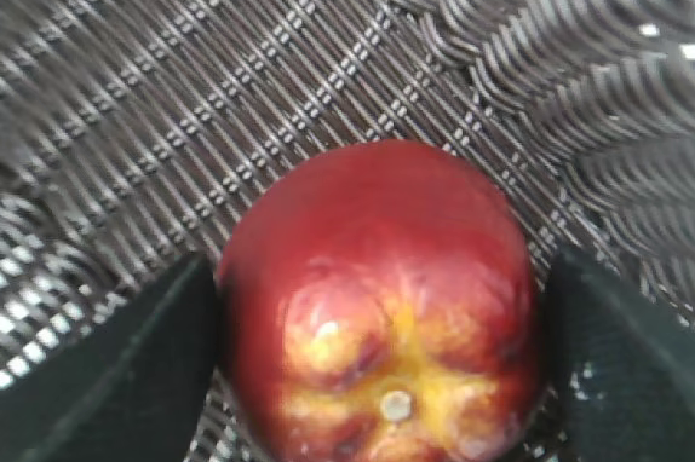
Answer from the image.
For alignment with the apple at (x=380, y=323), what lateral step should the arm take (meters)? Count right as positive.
-0.001
